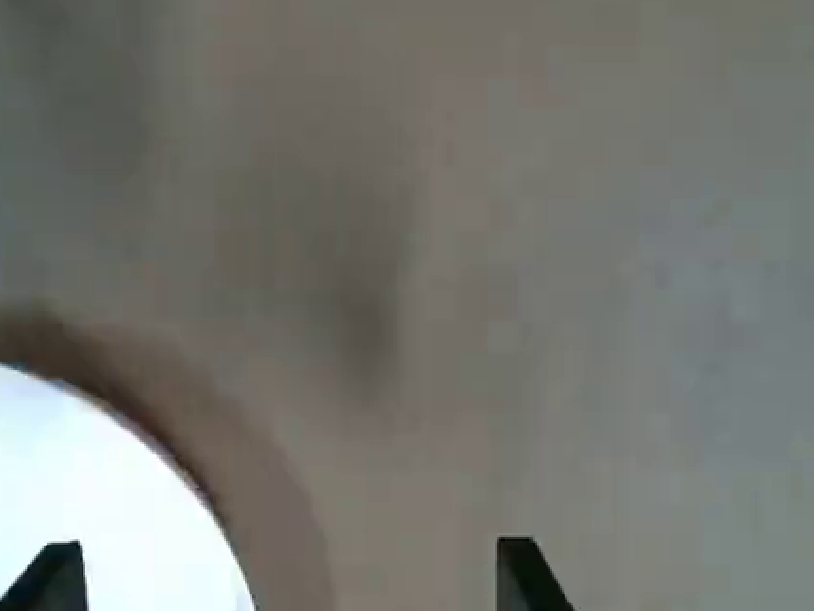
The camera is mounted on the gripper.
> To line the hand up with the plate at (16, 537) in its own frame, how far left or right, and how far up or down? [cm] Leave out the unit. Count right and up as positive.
-9.4, -3.1
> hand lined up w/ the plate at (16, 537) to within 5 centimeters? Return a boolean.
false
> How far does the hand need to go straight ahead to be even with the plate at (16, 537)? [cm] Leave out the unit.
7.2
